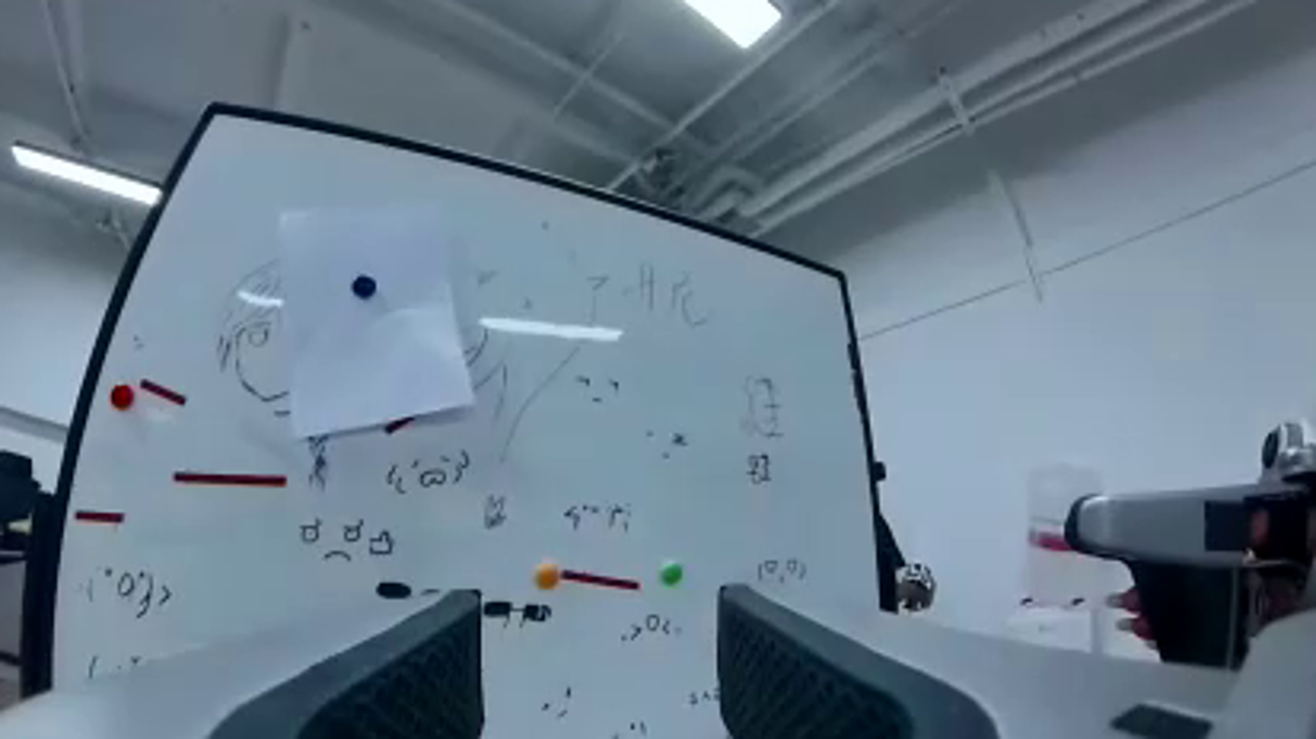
> I'd like to know the width of the paper sheet @ (371, 361). Give it in centimetres.
My estimate is 21.1 centimeters.
> What's the distance to the paper sheet @ (371, 361) from the camera position? Give it in centimetres.
About 54.9 centimeters from the camera.
